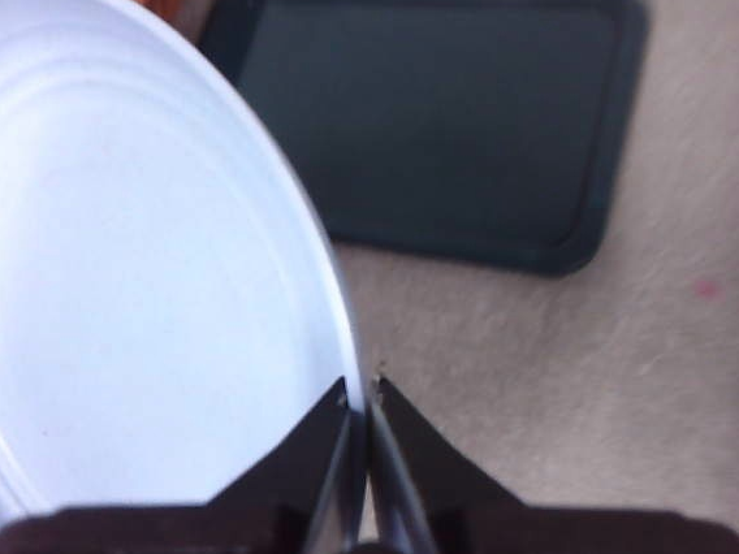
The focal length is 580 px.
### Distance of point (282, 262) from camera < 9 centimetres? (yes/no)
no

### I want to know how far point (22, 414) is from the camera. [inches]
Looks like 7.8 inches.

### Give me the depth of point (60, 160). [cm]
17.0 centimetres from the camera.

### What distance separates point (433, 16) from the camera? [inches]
I'd say 13.8 inches.

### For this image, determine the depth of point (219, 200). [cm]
Approximately 15.3 centimetres.

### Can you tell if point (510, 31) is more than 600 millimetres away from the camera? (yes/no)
no

